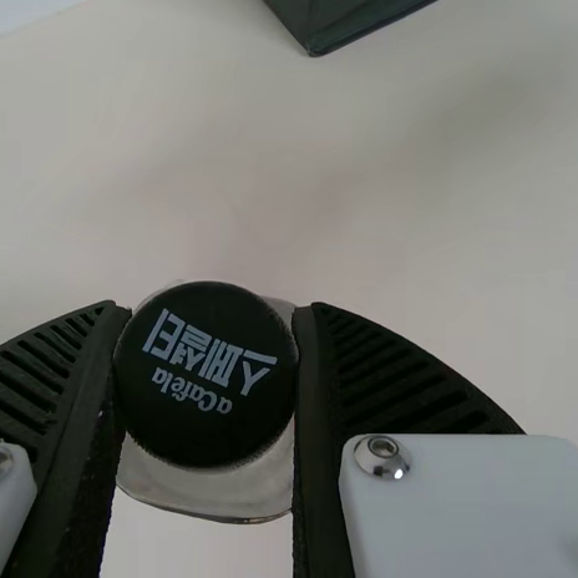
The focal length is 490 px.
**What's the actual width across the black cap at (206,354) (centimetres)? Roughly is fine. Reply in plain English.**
The physical width of the black cap at (206,354) comes out to 4 centimetres.

